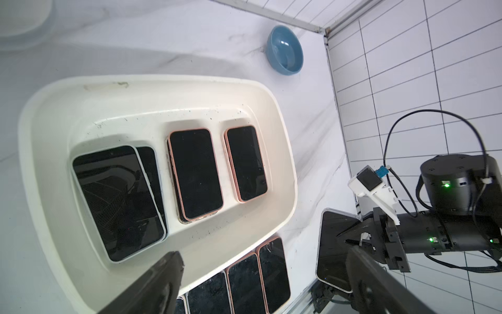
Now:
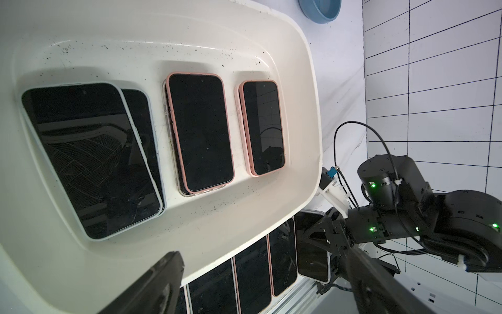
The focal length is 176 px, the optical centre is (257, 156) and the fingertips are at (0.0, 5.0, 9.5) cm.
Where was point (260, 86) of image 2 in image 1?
[240, 130]
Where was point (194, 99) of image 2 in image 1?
[189, 147]
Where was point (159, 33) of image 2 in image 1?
[162, 104]
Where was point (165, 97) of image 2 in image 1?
[167, 149]
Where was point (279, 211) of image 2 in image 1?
[263, 229]
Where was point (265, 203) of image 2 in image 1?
[252, 224]
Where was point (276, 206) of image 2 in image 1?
[261, 226]
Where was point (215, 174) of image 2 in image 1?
[207, 203]
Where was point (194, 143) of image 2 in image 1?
[190, 180]
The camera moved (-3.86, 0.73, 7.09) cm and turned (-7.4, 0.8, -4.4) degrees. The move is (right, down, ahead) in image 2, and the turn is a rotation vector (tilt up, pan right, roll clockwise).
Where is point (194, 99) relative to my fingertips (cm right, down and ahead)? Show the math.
In image 1: (189, 147)
Lens distortion: small, but non-square pixels can throw off triangulation
Depth ≈ 23.1 cm
Right of the camera ≈ -8.3 cm
Down from the camera ≈ -7.1 cm
Offset = (right, down, depth) - fingertips = (-8.3, -7.1, 23.1) - (0.0, 5.0, 9.5) = (-8.3, -12.1, 13.6) cm
Between the fingers? no
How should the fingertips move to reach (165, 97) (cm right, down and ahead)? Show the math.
In image 1: (167, 149)
Lens distortion: small, but non-square pixels can throw off triangulation
Depth ≈ 21.7 cm
Right of the camera ≈ -11.3 cm
Down from the camera ≈ -6.8 cm
Offset = (right, down, depth) - fingertips = (-11.3, -6.8, 21.7) - (0.0, 5.0, 9.5) = (-11.3, -11.8, 12.2) cm
Between the fingers? no
